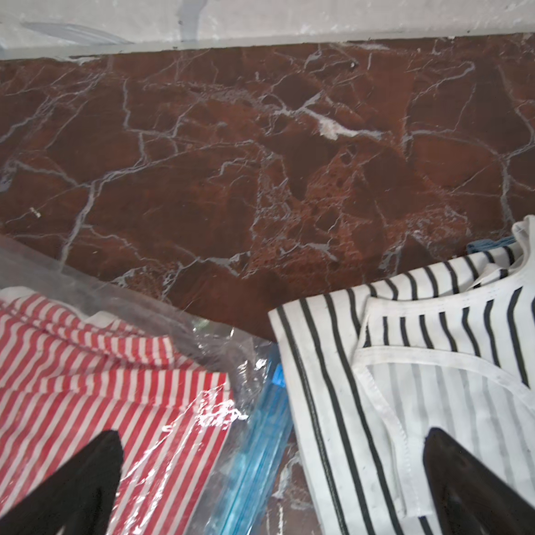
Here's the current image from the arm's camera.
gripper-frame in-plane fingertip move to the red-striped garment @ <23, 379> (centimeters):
17 left, then 7 down
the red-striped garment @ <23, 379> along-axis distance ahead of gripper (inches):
4
